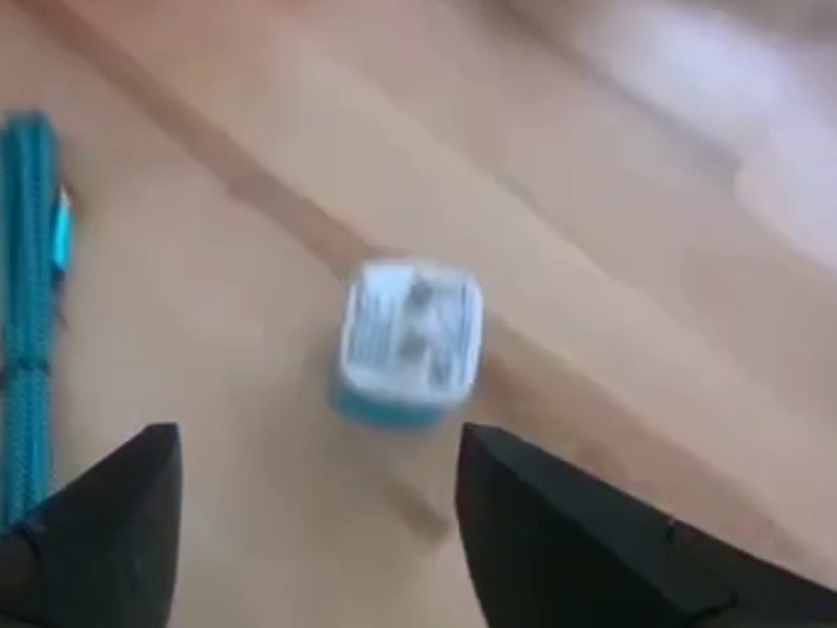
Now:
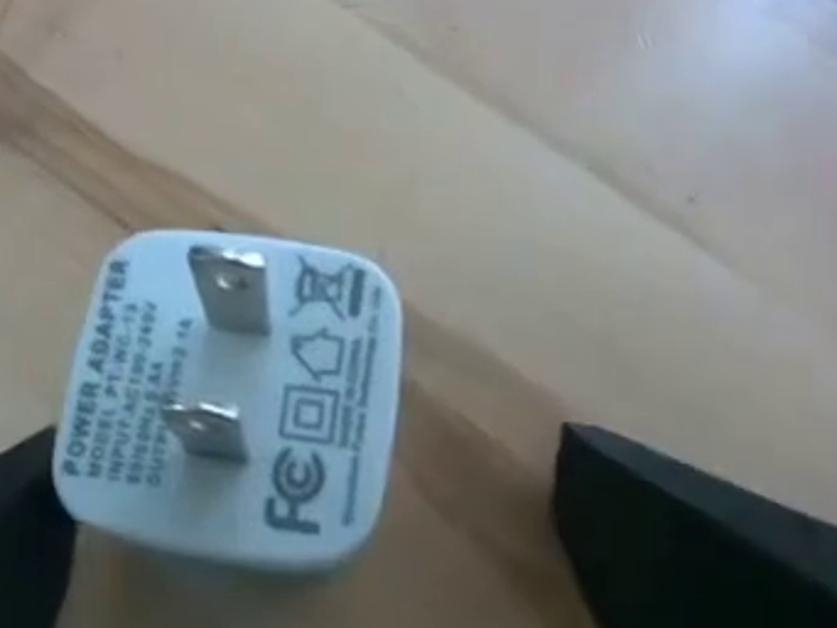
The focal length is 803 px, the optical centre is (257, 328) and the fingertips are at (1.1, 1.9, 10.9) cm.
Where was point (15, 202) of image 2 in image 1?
[251, 232]
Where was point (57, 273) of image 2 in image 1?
[283, 274]
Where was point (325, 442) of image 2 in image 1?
[452, 353]
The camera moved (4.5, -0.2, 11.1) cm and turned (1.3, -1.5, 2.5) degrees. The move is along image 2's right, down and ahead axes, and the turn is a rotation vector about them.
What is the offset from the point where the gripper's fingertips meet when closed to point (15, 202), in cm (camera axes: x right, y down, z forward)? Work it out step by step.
In image 1: (251, 232)
Lens distortion: small
With the camera's turn undone = (251, 232) rotated by (-1.3, 1.5, -2.5) degrees = (268, 250)
Shift in x = 268 - 15 = 253 px
Pixels from centre = 268 - 257 = 11 px
Depth = (focal length * move right - pixels from centre * move ahead) / shift = (803 * 4.5 - 11 * 11.1) / 253 = (3613.5 - 122.1) / 253 = 3491.4 / 253 = 13.8 cm
Right of the camera = (x - centre x) * depth / focal length = (15 - 257) * 13.8 / 803 = -4.2 cm
Down from the camera = (y - centre y) * depth / focal length = (202 - 328) * 13.8 / 803 = -2.2 cm
Offset = (right, down, depth) - fingertips = (-4.2, -2.2, 13.8) - (1.1, 1.9, 10.9) = (-5.3, -4.1, 2.9) cm
Between the fingers? no
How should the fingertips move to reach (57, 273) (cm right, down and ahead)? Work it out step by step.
In image 1: (283, 274)
Lens distortion: small
With the camera's turn undone = (283, 274) rotated by (-1.3, 1.5, -2.5) degrees = (302, 291)
Shift in x = 302 - 57 = 245 px
Pixels from centre = 302 - 257 = 45 px
Depth = (focal length * move right - pixels from centre * move ahead) / shift = (803 * 4.5 - 45 * 11.1) / 245 = (3613.5 - 499.5) / 245 = 3114 / 245 = 12.7 cm
Right of the camera = (x - centre x) * depth / focal length = (57 - 257) * 12.7 / 803 = -3.2 cm
Down from the camera = (y - centre y) * depth / focal length = (273 - 328) * 12.7 / 803 = -0.9 cm
Offset = (right, down, depth) - fingertips = (-3.2, -0.9, 12.7) - (1.1, 1.9, 10.9) = (-4.3, -2.8, 1.8) cm
Between the fingers? no
